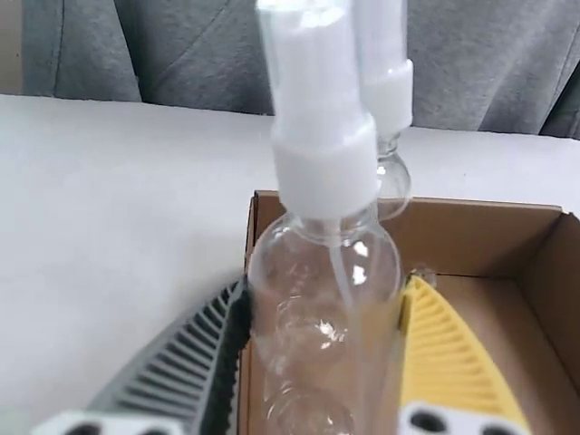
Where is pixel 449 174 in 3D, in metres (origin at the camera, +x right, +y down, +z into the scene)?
(0.152, -0.043, 0.395)

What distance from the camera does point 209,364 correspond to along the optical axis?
96 millimetres

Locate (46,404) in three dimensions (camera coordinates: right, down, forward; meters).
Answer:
(-0.121, 0.092, 0.202)

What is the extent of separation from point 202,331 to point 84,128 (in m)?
0.393

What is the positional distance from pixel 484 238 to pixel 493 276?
0.038 metres

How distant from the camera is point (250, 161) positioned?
40.1 centimetres

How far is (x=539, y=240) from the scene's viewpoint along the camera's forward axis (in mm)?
258

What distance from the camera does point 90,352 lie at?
0.747 feet

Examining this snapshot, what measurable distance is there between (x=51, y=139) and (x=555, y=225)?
1.428 feet

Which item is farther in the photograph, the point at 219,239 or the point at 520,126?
the point at 520,126

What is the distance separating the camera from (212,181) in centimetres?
37.0

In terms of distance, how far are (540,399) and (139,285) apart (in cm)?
24.3

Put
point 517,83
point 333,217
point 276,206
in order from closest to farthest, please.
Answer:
point 333,217, point 276,206, point 517,83

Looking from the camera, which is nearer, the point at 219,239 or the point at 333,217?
the point at 333,217

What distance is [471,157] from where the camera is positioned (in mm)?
423

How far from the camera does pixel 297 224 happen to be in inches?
4.12

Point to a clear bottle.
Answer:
(322, 309)

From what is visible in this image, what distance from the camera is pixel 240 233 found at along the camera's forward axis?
1.035 ft
